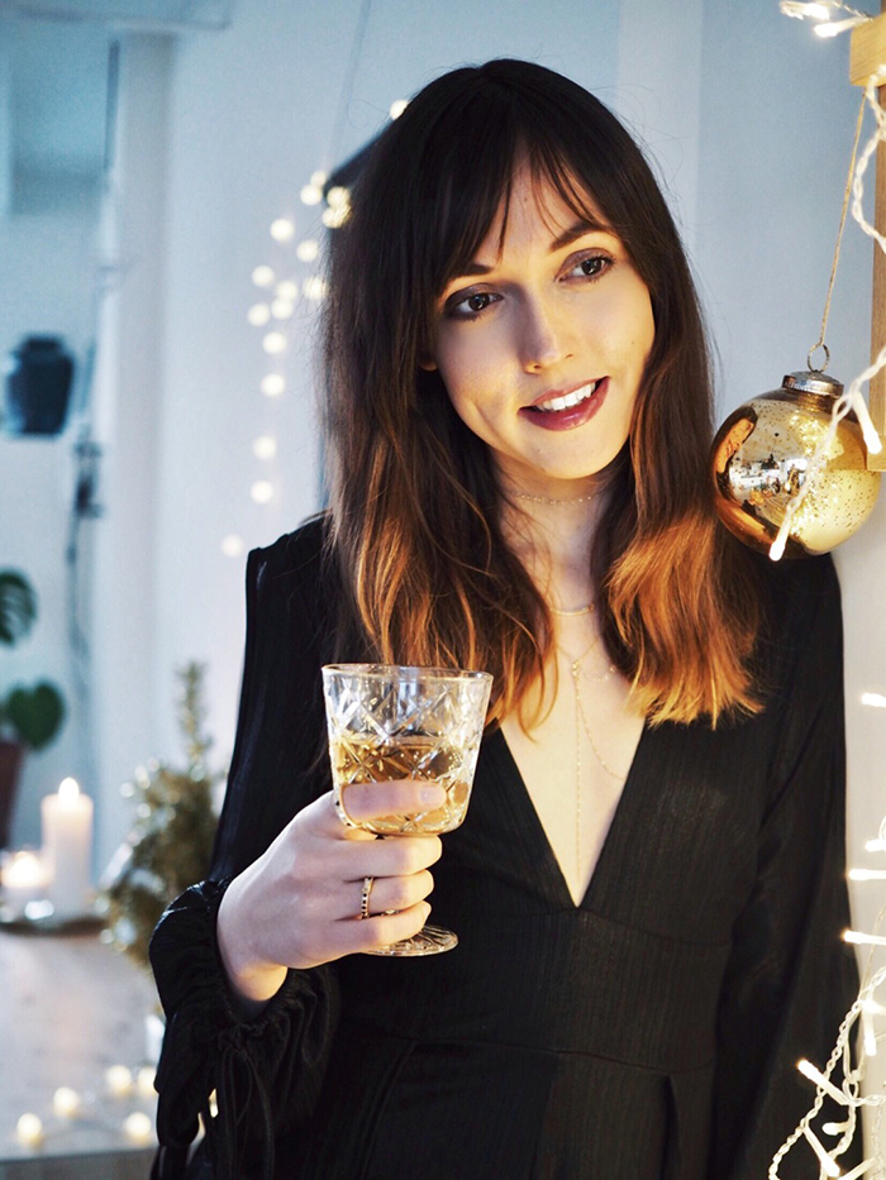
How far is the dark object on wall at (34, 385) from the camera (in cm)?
419.1
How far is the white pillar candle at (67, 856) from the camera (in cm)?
281.6
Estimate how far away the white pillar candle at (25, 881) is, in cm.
293.9
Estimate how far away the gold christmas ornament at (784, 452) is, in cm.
95.1
